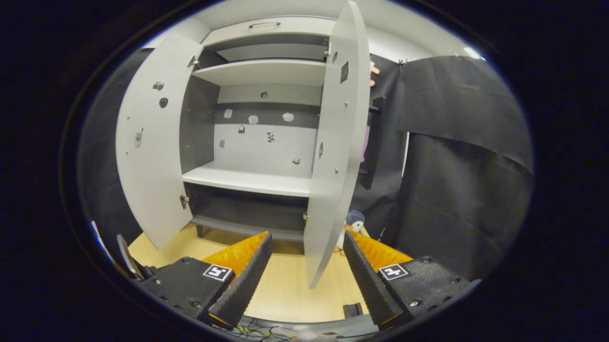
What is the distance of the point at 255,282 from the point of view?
0.264 ft

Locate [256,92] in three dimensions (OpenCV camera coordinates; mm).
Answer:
(-227, -432, 581)

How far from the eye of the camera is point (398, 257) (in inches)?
3.11

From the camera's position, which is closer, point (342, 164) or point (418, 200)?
point (342, 164)

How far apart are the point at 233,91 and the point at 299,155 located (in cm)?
49.0

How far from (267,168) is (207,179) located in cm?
31.3

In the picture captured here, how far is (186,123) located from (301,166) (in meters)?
0.543

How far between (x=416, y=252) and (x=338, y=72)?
1122 millimetres

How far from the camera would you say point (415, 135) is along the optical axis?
0.799 metres

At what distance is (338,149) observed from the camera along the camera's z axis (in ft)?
0.653

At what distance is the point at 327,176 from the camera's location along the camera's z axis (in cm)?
26.0

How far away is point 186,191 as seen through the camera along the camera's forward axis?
432mm

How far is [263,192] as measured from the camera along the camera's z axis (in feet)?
1.470

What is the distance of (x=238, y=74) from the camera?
416mm

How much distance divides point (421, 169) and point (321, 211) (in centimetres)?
85.9

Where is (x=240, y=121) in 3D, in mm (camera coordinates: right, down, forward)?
(-298, -278, 622)

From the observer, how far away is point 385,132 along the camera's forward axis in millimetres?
930

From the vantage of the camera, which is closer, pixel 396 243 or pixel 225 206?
pixel 225 206

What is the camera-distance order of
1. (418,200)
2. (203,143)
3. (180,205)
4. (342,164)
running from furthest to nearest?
(418,200)
(203,143)
(180,205)
(342,164)

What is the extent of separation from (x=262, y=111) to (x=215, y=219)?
56.5 centimetres

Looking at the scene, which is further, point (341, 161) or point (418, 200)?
point (418, 200)

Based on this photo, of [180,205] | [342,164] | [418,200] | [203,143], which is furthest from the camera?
[418,200]

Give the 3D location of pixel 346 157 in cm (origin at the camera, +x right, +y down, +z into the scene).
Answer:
(4.6, -2.3, 16.9)
